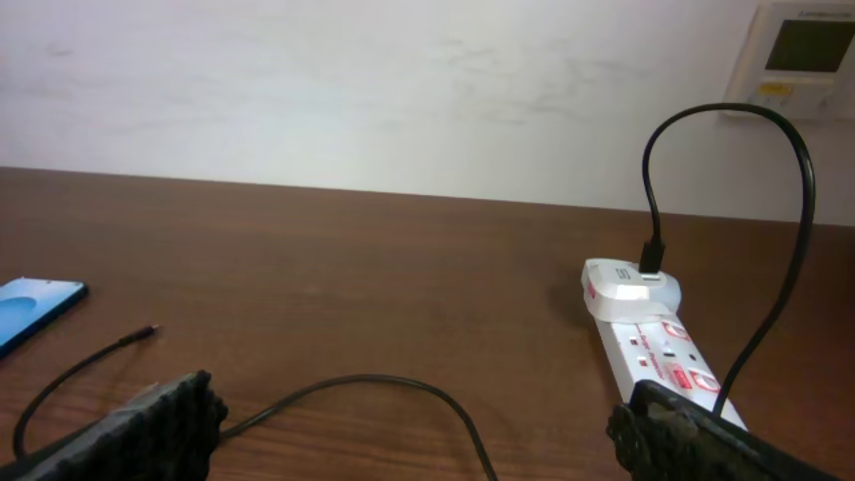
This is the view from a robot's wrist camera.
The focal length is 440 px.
[INFO] the phone horizontal side vs hand: left
[INFO] end effector to the phone axial: 0.245m
